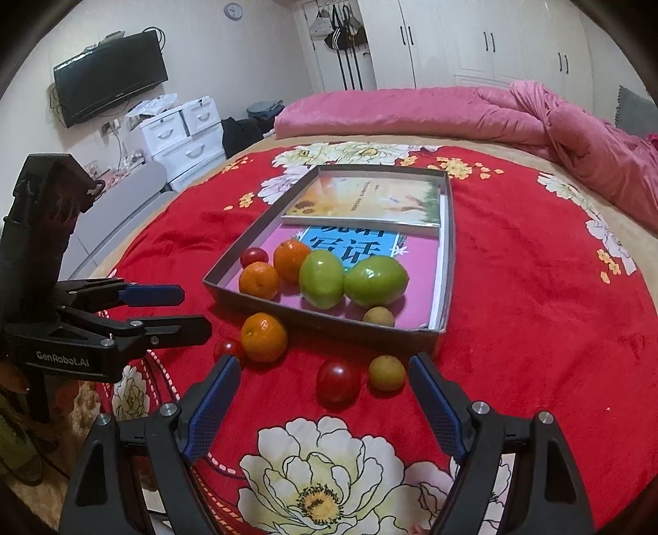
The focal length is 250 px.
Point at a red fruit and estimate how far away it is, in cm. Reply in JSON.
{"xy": [252, 255], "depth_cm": 26.0}
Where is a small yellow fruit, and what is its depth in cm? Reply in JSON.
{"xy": [387, 374], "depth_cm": 15.9}
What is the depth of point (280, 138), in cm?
80.2
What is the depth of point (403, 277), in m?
0.194
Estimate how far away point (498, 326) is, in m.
0.172
